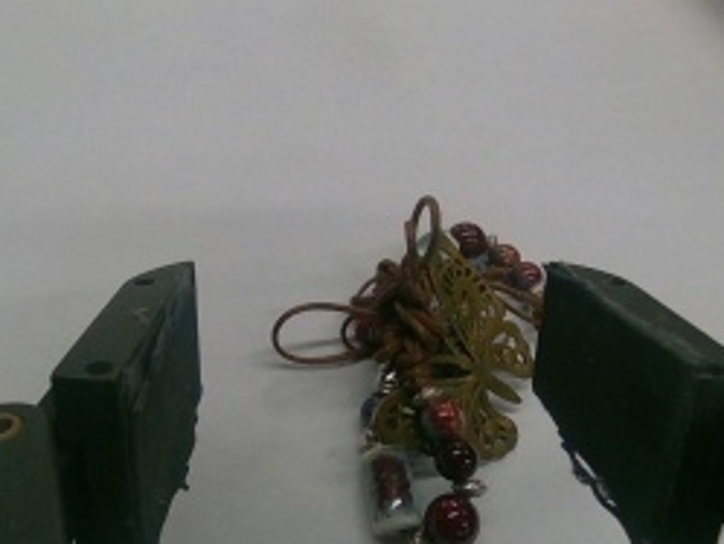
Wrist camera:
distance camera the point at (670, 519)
7.4 centimeters
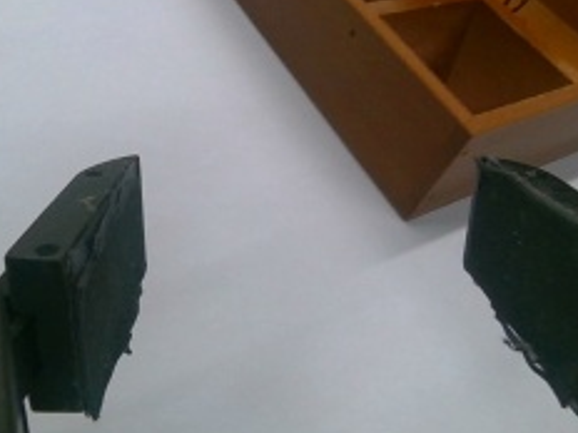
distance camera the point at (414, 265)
20.4 centimeters
